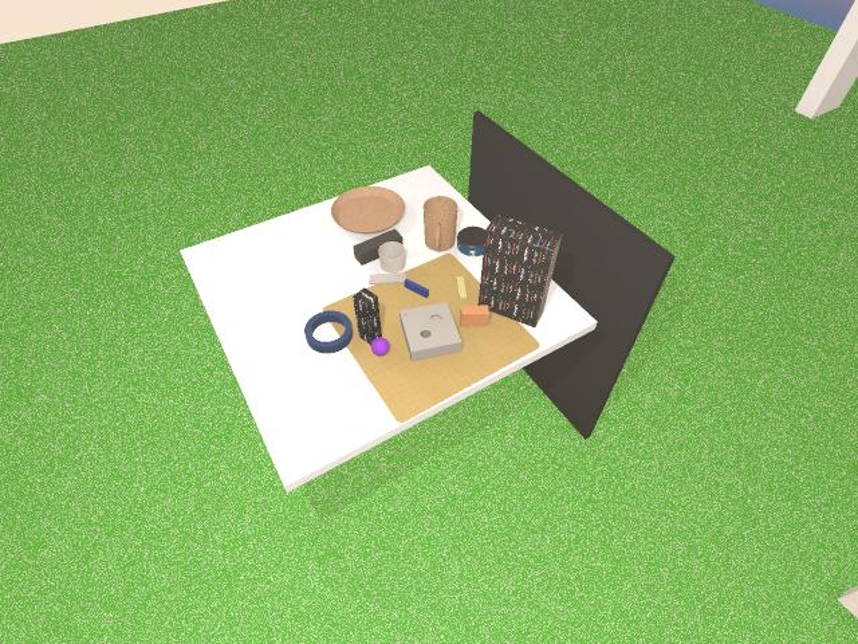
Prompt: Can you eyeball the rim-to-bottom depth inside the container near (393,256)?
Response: 0.04 m.

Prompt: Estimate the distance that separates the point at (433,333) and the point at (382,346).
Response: 0.11 m.

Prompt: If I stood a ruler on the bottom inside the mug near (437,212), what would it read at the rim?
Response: 0.11 m.

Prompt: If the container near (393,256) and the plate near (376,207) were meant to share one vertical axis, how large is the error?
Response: 0.21 m.

